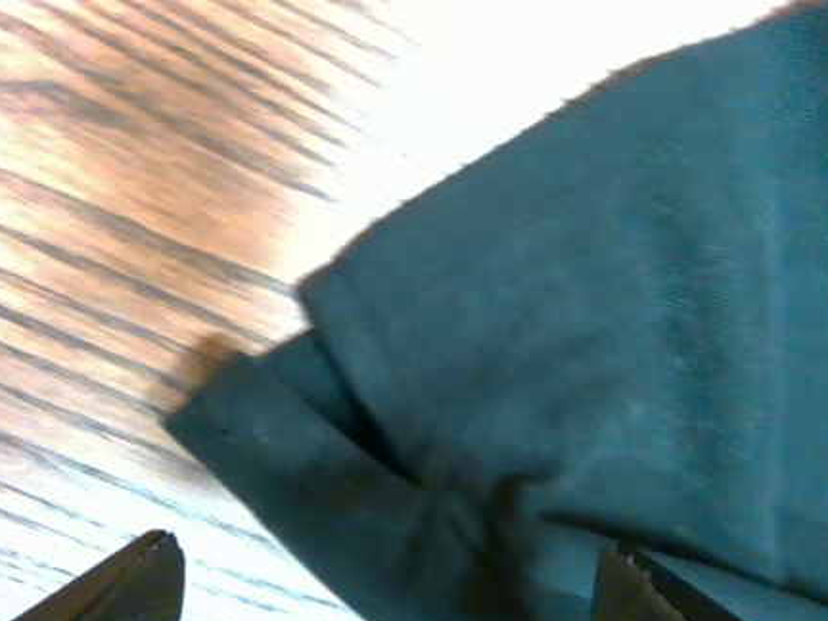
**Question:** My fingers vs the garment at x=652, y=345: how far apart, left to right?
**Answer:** Right 0.054 m

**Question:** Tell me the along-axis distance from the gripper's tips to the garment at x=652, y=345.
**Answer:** Roughly 0.045 m

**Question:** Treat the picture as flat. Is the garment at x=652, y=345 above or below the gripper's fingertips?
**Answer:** Above

